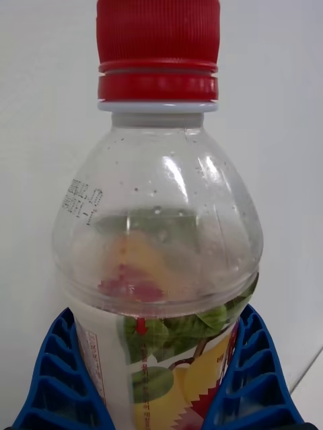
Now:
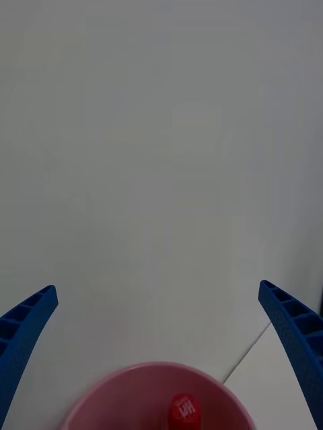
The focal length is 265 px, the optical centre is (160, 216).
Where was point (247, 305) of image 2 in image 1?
[308, 323]
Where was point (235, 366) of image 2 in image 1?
[292, 389]
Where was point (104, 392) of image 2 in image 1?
out of view
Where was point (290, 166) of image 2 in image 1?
out of view
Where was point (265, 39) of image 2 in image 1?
out of view
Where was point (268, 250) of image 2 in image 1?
out of view
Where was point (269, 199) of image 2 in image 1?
out of view
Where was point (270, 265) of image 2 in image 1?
out of view
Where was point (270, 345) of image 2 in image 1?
out of view
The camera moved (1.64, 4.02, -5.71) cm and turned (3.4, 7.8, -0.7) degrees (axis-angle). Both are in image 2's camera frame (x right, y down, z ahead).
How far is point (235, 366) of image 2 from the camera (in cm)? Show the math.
Match in image 1: (292, 389)
Lens distortion: small
With the camera's turn undone = (292, 389) rotated by (-3.4, -7.8, 0.7) degrees = (252, 403)
Parallax in y = 403 - 366 = 37 px
Pixels from centre = 403 - 216 = 187 px
Depth = (focal length · move down - pixels from centre · move ahead) / parallax = (265 · 4.02 - 187 · (-5.71)) / 37 = (1065.3 - (-1067.77)) / 37 = 2133.07 / 37 = 57.7 cm
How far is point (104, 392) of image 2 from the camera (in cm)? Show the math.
Match in image 1: out of view, so can't triangulate
Depth ≈ 26.5 cm
